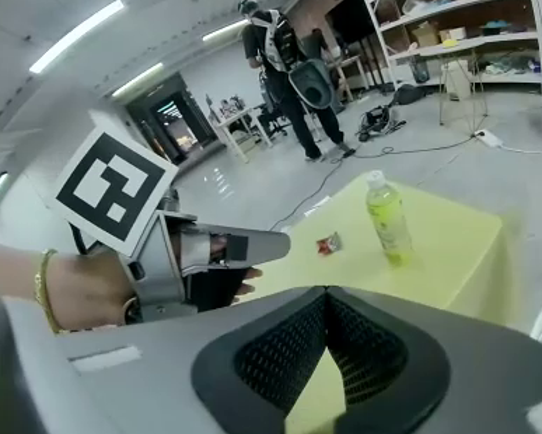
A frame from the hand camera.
the surface at (465, 198)–the packet at (328, 244) distance (mm):
851
the bottle at (390, 219)–the surface at (255, 177) distance (mm):
2431
the surface at (497, 94)–the surface at (283, 128) distance (mm):
3326
the surface at (488, 137)–the surface at (412, 2) distance (mm):
1943
depth of the bottle at (390, 219) (mm):
315
the packet at (328, 244) depth (mm):
556
the surface at (255, 177) or the surface at (283, 128) nearer camera:
surface at (255, 177)
depth of the surface at (497, 94) (mm):
1062
